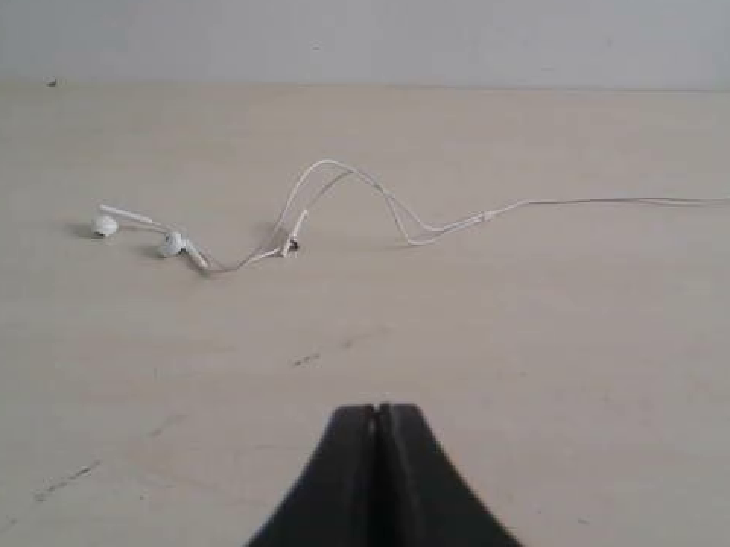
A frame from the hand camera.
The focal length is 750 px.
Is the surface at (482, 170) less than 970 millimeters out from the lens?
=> yes
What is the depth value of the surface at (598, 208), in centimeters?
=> 50.5 centimeters
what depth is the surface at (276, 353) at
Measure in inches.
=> 15.1 inches
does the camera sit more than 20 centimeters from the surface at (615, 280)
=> yes
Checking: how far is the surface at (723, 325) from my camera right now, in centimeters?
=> 40.9 centimeters
